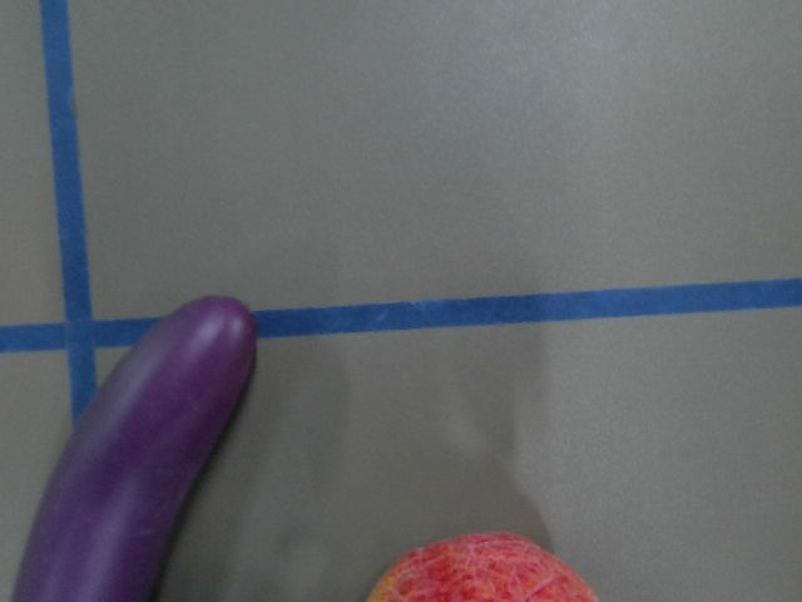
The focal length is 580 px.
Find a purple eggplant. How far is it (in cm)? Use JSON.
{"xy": [138, 450], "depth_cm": 17.5}
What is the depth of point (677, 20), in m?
0.20
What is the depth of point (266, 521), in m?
0.21
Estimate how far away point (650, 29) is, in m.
0.20
